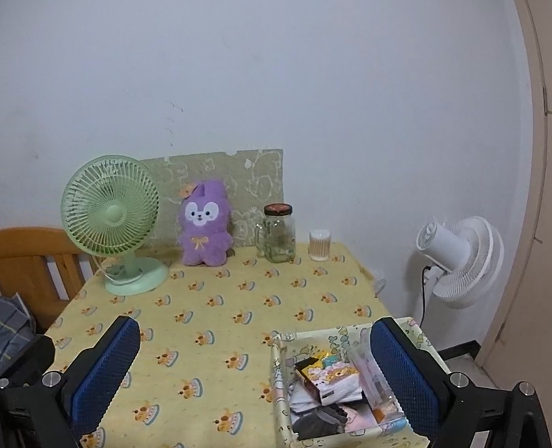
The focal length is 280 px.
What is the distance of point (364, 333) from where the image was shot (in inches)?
13.27

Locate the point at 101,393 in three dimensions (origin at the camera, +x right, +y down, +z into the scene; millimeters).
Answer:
(-54, 53, 64)

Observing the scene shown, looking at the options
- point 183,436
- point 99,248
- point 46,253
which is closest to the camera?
point 183,436

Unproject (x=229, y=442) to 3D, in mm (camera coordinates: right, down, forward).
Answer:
(-52, 267, 265)

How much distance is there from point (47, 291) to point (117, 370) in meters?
1.09

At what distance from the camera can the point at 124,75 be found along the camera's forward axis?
630mm

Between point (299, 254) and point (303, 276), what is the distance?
125 millimetres

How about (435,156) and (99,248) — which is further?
(435,156)

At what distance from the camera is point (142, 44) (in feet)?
1.99

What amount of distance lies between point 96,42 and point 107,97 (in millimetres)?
195

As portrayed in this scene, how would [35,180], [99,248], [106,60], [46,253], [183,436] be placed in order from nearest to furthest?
[183,436]
[99,248]
[106,60]
[35,180]
[46,253]

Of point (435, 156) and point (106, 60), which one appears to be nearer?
point (106, 60)

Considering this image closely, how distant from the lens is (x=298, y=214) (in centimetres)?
81.7

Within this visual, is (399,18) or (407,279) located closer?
(399,18)

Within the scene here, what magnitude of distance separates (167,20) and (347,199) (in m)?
0.74

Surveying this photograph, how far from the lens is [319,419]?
251 millimetres

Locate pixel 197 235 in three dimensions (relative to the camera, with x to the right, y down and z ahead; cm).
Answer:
(-19.9, 2.9, 69.7)

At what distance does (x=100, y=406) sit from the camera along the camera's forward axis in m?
0.06

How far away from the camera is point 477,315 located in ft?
3.46

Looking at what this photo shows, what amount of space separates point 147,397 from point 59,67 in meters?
0.93

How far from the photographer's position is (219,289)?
2.013 feet

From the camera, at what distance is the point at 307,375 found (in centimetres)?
28.9

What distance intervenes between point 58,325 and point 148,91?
25.10 inches
